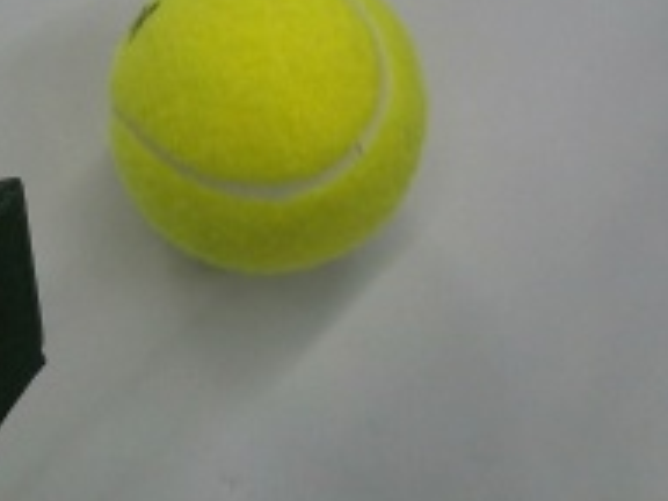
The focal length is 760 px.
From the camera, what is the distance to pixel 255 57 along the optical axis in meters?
0.13

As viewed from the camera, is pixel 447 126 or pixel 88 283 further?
pixel 447 126

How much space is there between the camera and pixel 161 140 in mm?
133

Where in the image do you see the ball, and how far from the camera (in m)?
(266, 106), 0.126 m

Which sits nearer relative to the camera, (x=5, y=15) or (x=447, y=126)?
(x=5, y=15)

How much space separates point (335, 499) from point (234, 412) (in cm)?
2.9

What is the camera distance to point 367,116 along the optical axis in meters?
0.13

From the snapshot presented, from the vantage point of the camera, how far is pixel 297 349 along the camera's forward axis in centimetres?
17.9

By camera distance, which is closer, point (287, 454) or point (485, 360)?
point (287, 454)

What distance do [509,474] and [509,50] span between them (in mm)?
126

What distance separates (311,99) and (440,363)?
3.40 inches

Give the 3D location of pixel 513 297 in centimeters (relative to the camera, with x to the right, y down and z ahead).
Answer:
(4.7, 1.2, 20.1)

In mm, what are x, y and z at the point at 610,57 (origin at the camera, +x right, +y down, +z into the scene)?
(90, -63, 244)

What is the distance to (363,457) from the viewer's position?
175 mm

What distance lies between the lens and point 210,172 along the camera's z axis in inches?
5.18

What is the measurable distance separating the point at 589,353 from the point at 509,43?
9.7 cm

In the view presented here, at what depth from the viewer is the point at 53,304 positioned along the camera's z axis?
6.55 inches

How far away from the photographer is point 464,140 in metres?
0.21
